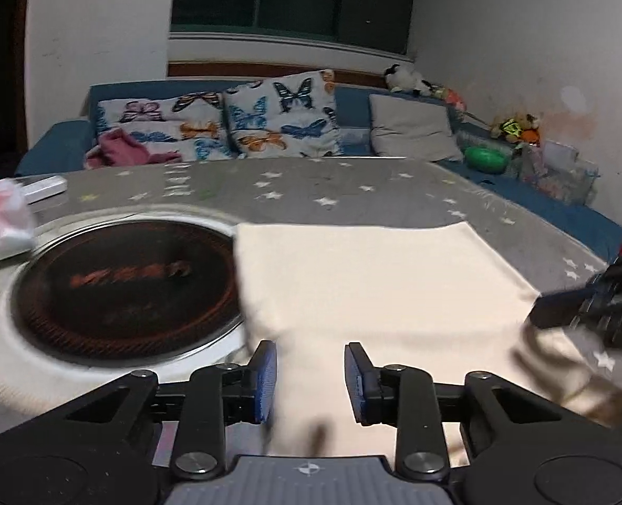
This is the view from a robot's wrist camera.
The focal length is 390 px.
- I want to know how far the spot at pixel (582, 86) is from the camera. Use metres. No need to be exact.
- 1.7 meters
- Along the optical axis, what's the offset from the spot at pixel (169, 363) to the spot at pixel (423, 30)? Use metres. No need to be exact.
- 2.6 meters
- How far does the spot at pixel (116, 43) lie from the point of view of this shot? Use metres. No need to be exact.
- 1.6 meters
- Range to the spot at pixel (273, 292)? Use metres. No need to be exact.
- 0.3 meters
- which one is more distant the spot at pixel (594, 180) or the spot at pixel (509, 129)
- the spot at pixel (509, 129)
